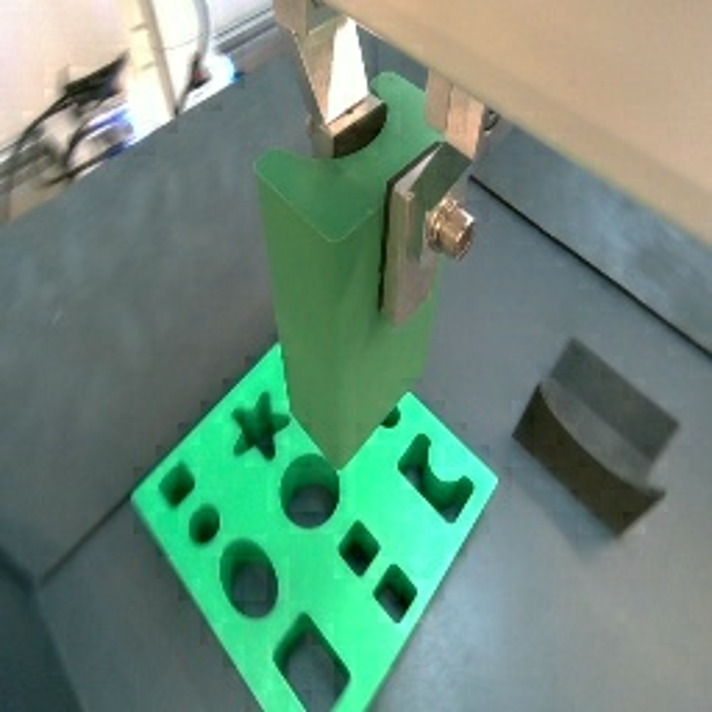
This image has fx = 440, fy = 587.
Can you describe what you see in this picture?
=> My metal gripper is holding a tall green block with a curved notch above a bright green board with shaped holes, and a dark block with a curved side lies on the grey surface nearby.
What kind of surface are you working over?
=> I'm working over a plain, smooth grey surface.
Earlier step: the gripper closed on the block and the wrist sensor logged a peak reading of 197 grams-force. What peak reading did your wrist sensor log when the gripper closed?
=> It logged a peak of 197 grams-force.
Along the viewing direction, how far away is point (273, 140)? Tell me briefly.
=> Looks like 48 centimeters.
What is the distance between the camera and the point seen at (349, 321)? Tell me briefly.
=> About 14 centimeters from the camera.
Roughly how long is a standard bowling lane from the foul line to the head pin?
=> It is about 18.3 metres, or 60 feet.
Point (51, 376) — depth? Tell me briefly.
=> Around 38 centimeters.
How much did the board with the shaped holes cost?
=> I can't tell its price from the photo.
